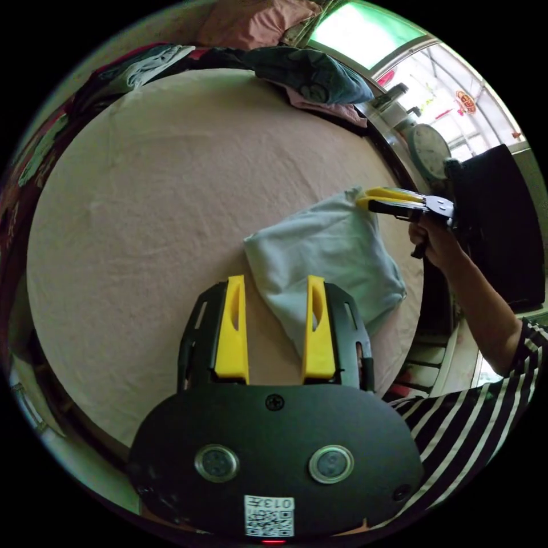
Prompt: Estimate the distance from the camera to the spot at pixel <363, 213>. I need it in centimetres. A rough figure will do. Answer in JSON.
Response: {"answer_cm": 28}

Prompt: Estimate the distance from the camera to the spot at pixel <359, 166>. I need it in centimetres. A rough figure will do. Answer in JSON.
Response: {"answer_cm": 36}

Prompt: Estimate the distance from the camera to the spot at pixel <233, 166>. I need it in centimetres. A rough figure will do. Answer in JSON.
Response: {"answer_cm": 22}

